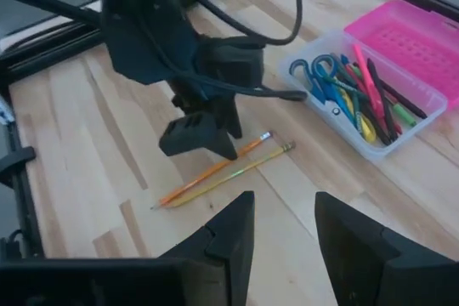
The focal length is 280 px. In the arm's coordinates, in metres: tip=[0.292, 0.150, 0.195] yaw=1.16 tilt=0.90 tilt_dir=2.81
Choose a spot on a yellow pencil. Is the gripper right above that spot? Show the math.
Yellow pencil: at (289, 145)
Where the gripper would land: (286, 276)
Gap right in the picture ≈ 0.012 m
Gap up in the picture ≈ 0.169 m
Picture right, in the arm's axes = (cos(yaw), sin(yaw)) = (cos(1.16), sin(1.16)) = (0.399, 0.917)
Picture up, in the arm's axes = (-sin(yaw), cos(yaw)) = (-0.917, 0.399)
Move = gap right × picture right + gap up × picture up = 0.012 × (0.399, 0.917) + 0.169 × (-0.917, 0.399) = (-0.150, 0.078) m
Target = tip + move = (0.292, 0.150) + (-0.150, 0.078) = (0.142, 0.228) m
Distance to move = √((-0.150)² + 0.078²) = 0.169 m
Lined up (within 0.02 m)? 0.169 ≥ 0.02, so no
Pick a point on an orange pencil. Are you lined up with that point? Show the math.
Orange pencil: at (253, 144)
Where the gripper would land: (286, 276)
Gap right in the picture ≈ -0.038 m
Gap up in the picture ≈ 0.173 m
Picture right, in the arm's axes = (cos(yaw), sin(yaw)) = (cos(1.16), sin(1.16)) = (0.399, 0.917)
Picture up, in the arm's axes = (-sin(yaw), cos(yaw)) = (-0.917, 0.399)
Move = gap right × picture right + gap up × picture up = -0.038 × (0.399, 0.917) + 0.173 × (-0.917, 0.399) = (-0.174, 0.034) m
Target = tip + move = (0.292, 0.150) + (-0.174, 0.034) = (0.118, 0.184) m
Distance to move = √((-0.174)² + 0.034²) = 0.177 m
Lined up (within 0.02 m)? 0.177 ≥ 0.02, so no
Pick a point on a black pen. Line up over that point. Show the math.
Black pen: at (389, 121)
Where the gripper would land: (286, 276)
Gap right in the picture ≈ 0.146 m
Gap up in the picture ≈ 0.187 m
Picture right, in the arm's axes = (cos(yaw), sin(yaw)) = (cos(1.16), sin(1.16)) = (0.399, 0.917)
Picture up, in the arm's axes = (-sin(yaw), cos(yaw)) = (-0.917, 0.399)
Move = gap right × picture right + gap up × picture up = 0.146 × (0.399, 0.917) + 0.187 × (-0.917, 0.399) = (-0.113, 0.208) m
Target = tip + move = (0.292, 0.150) + (-0.113, 0.208) = (0.179, 0.358) m
Distance to move = √((-0.113)² + 0.208²) = 0.237 m
Lined up already (within 0.02 m)? 0.237 ≥ 0.02, so no
